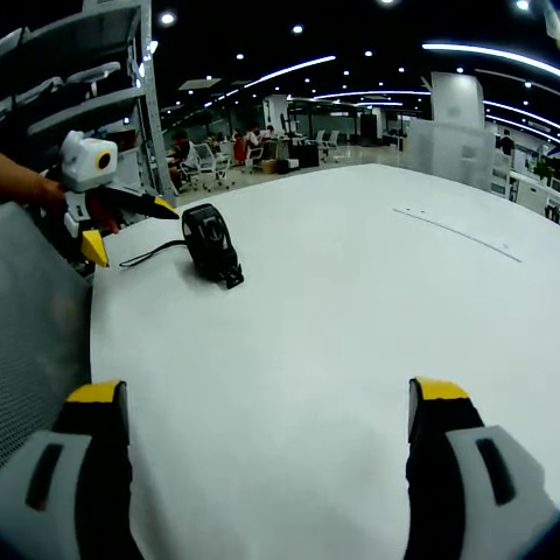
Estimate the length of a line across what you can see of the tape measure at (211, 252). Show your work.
Physical size ≈ 10.3 cm
Opposite edges: (195, 207), (223, 283)
Size in pixels = sqrt((223 - 195)^2 + (283 - 207)^2) = 81 px
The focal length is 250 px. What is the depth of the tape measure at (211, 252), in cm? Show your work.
Depth = focal length * physical size / size in pixels = 250 * 10.3 / 81 = 31.8 cm
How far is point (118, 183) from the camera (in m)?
0.304
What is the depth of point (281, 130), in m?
4.950
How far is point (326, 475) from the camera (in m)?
0.114
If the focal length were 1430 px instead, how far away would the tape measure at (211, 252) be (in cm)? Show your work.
Depth = focal length * physical size / size in pixels = 1430 * 10.3 / 81 = 181.8 cm
